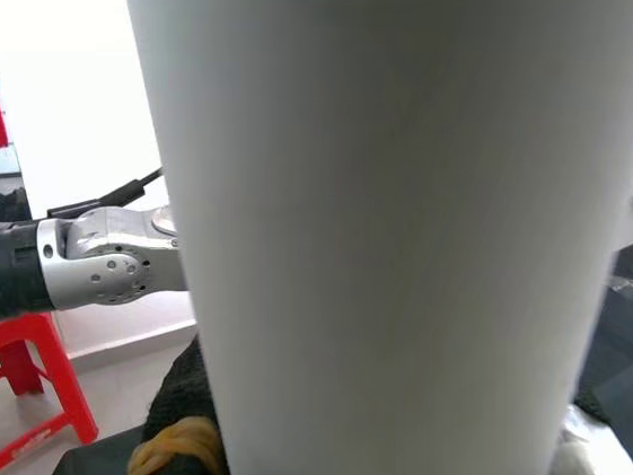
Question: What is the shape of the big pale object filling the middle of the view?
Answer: Smooth and tapered, narrower towards the bottom

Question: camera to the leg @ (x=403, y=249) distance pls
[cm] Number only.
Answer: 4.8

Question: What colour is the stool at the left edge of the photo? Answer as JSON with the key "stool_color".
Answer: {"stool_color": "red"}

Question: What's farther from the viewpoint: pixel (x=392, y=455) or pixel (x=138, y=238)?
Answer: pixel (x=138, y=238)

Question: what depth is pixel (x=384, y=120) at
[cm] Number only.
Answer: 4.5

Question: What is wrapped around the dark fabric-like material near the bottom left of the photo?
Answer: A yellowish band, like a bundle of rubber bands, is wrapped around it.

